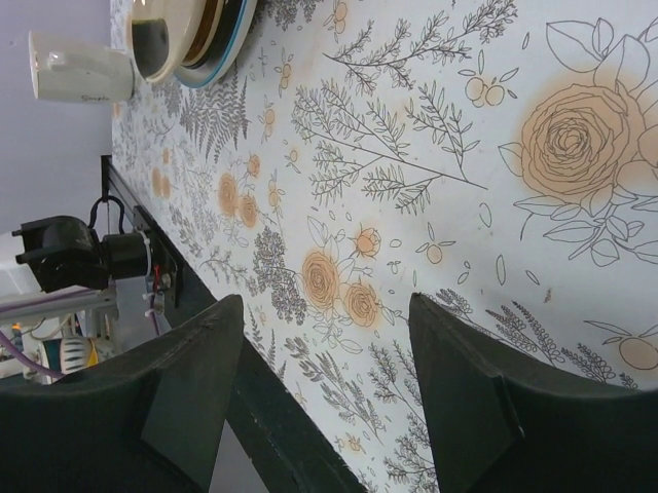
The real-world distance between the spot at [290, 115] and the spot at [31, 106] is approximately 61.5cm.
Of the pair the spot at [363, 453] and the spot at [379, 195], the one farther out is the spot at [363, 453].
Looking through the camera, the spot at [31, 106] is about 65.7cm away.
